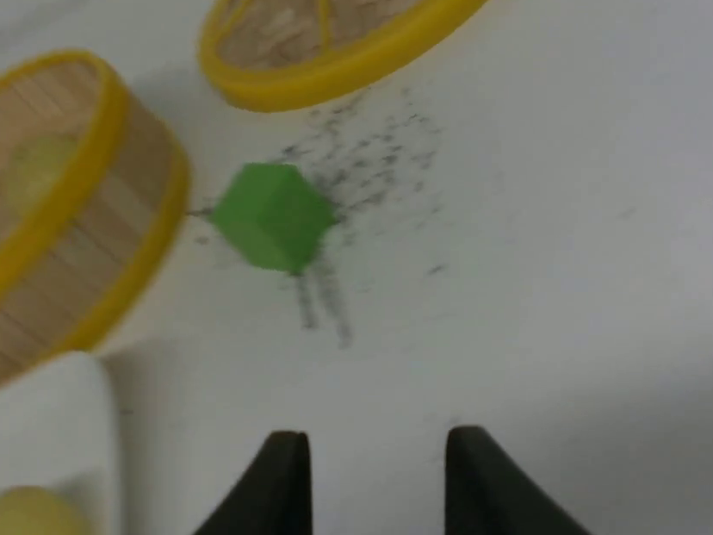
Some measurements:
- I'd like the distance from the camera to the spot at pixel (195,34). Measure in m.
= 0.594
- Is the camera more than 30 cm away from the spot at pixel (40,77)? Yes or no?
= Yes.
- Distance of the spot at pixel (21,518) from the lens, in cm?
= 28.3
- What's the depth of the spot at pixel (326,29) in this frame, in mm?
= 432
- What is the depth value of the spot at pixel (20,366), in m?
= 0.380
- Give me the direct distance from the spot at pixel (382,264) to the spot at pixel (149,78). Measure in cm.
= 33.7
